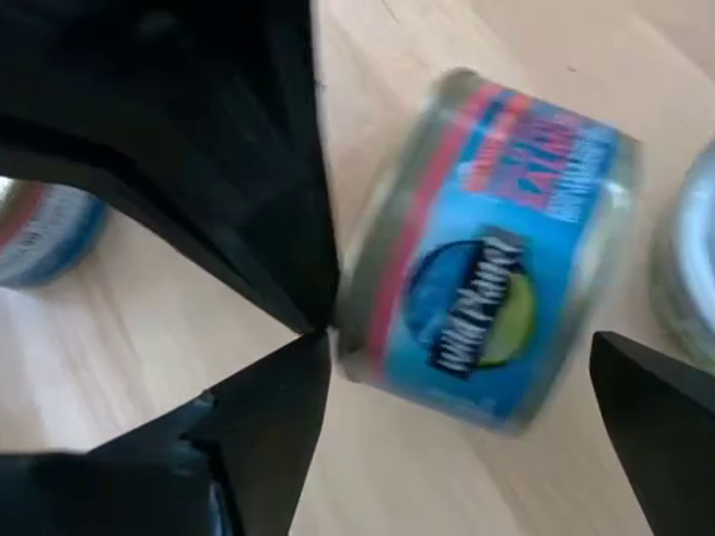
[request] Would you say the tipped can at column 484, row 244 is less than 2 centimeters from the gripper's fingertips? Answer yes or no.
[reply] No
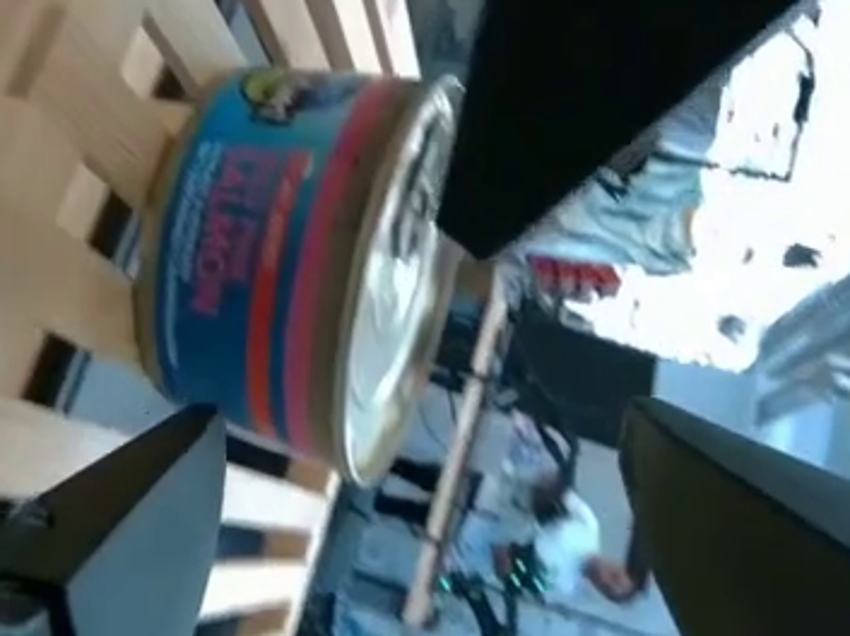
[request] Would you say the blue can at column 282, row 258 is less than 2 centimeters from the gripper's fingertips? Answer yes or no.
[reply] No
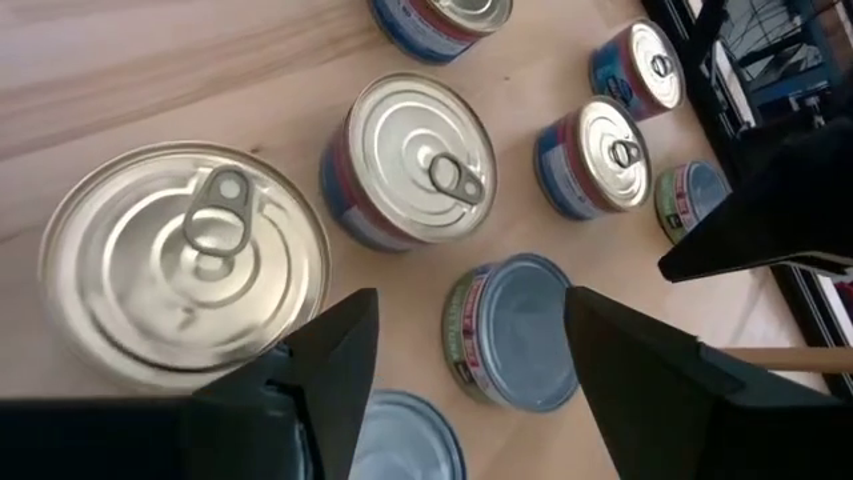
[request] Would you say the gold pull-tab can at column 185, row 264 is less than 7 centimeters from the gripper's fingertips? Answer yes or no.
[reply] No
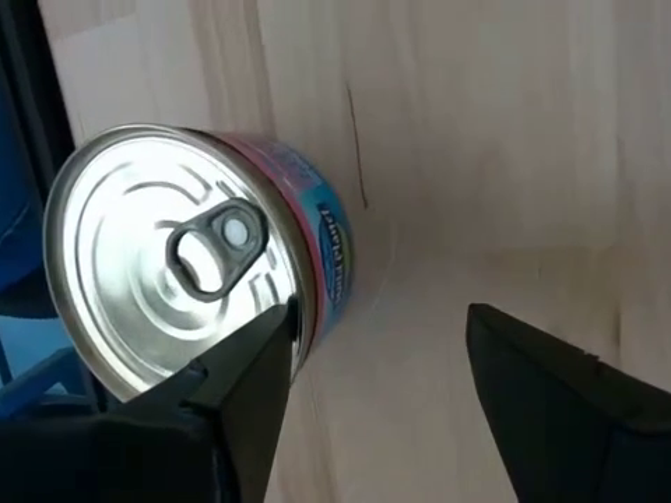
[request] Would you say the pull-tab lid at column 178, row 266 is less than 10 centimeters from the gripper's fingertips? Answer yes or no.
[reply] Yes
